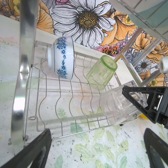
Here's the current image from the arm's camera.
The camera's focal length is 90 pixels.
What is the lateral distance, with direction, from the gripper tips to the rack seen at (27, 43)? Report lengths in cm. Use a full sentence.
Laterally, the rack seen at (27, 43) lies away from the gripper tips by 7.5 cm to the left.

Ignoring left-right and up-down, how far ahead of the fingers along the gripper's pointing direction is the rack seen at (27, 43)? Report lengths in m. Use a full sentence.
The axial distance from the jaws to the rack seen at (27, 43) is 0.048 m.

